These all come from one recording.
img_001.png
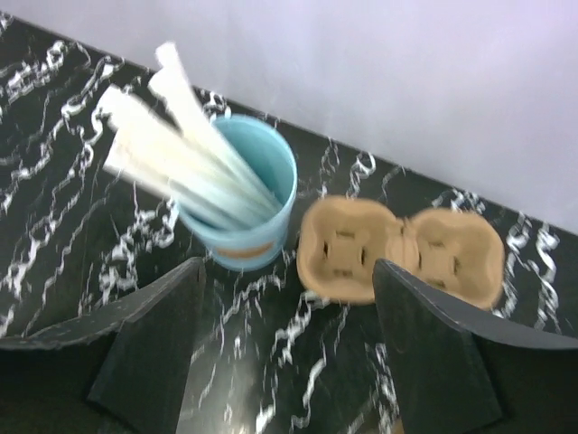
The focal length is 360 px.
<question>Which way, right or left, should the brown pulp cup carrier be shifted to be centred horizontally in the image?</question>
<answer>left</answer>
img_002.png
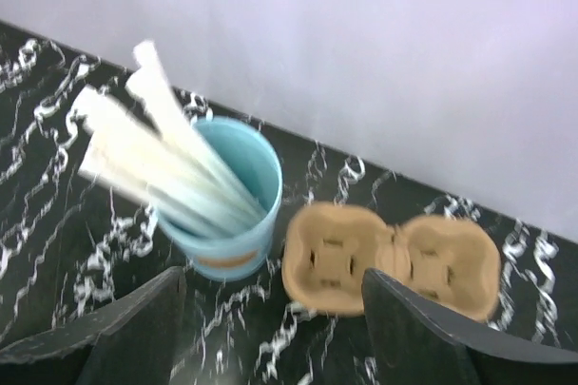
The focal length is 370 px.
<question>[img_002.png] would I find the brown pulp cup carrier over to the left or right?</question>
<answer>right</answer>
